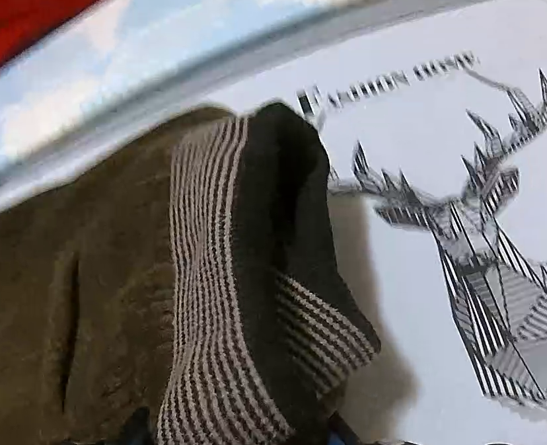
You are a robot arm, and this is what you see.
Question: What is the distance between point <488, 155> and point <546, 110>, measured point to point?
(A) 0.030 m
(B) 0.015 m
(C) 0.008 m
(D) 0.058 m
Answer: (D)

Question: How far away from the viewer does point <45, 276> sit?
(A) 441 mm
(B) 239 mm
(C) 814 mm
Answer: (B)

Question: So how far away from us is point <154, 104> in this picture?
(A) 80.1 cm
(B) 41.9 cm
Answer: (B)

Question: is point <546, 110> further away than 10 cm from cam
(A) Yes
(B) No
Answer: (A)

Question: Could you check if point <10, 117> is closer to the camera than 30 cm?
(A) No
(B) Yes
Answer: (A)

